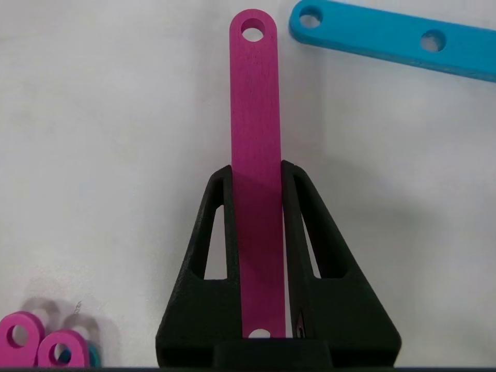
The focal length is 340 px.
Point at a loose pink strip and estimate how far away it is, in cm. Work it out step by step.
Pixel: (256, 129)
Opposite edges: (232, 173), (281, 172)
Apparent size = sqrt((281 - 232)^2 + (173 - 172)^2) = 49 px
True size ≈ 1.8 cm
Depth = focal length * true size / apparent size = 340 * 1.8 / 49 = 12.5 cm
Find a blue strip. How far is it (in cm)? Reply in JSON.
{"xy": [424, 47], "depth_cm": 14.2}
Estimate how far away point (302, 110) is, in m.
0.147
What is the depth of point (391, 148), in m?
0.142
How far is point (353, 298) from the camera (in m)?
0.078
